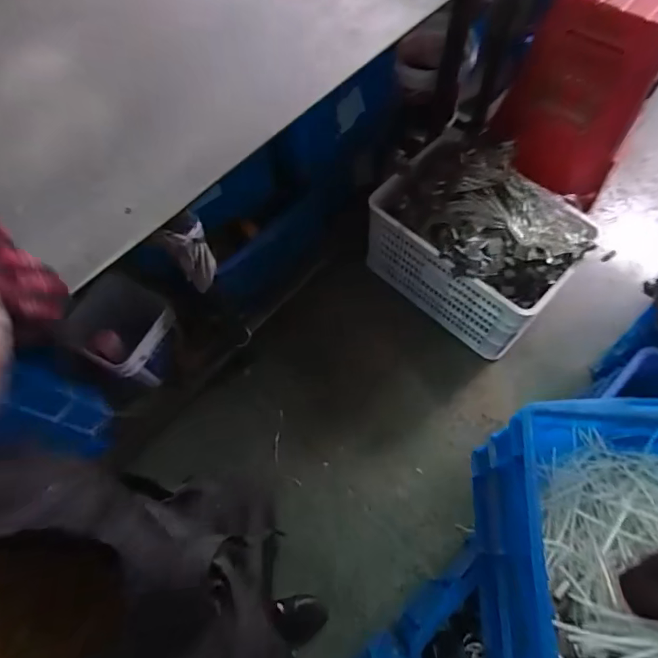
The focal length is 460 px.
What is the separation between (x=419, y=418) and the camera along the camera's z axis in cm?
137.4

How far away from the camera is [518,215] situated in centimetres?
124.2

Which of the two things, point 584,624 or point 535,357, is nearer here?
point 584,624

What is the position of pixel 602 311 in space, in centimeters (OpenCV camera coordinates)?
(88.0, -5.8, 149.3)

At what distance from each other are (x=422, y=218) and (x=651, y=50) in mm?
634

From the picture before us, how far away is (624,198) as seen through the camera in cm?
176.8

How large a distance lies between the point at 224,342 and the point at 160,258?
29.6 cm

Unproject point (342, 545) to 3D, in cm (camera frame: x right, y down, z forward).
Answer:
(3.5, 57.4, 123.0)

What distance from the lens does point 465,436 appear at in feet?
4.377

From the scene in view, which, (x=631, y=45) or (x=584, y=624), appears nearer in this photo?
(x=584, y=624)

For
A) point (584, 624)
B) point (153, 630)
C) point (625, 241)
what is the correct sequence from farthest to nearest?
point (625, 241) → point (584, 624) → point (153, 630)

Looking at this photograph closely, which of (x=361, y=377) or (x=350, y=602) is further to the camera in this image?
(x=361, y=377)

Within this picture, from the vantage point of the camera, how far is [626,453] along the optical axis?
72.2cm

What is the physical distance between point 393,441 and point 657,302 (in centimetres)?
76.2

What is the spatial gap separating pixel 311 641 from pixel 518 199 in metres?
1.224

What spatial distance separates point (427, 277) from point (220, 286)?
0.594m

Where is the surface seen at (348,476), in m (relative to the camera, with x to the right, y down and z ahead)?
(0.057, 0.423, 1.326)

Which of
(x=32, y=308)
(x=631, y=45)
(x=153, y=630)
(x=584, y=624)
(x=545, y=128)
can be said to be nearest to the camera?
(x=153, y=630)

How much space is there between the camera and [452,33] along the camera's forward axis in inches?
59.96

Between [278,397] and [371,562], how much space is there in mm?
517

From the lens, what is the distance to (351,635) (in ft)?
3.527

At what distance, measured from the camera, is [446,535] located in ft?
4.018

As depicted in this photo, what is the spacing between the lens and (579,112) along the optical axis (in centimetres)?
124.1
